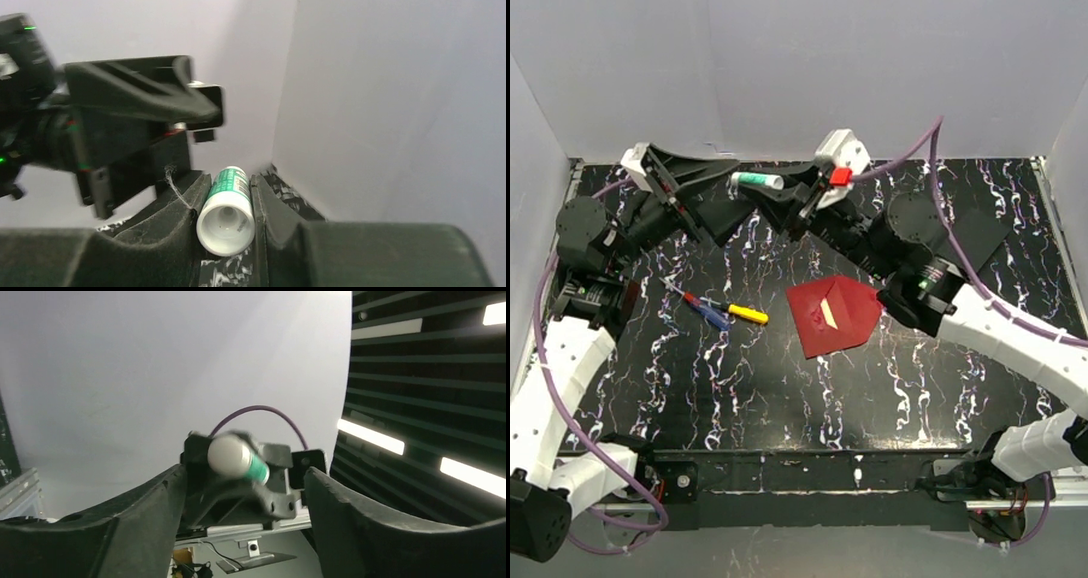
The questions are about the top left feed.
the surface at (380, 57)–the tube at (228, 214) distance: 61.5 cm.
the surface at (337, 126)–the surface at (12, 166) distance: 66.5 cm.
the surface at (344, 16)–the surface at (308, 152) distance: 36.7 cm.
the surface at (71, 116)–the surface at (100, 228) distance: 61.9 cm.
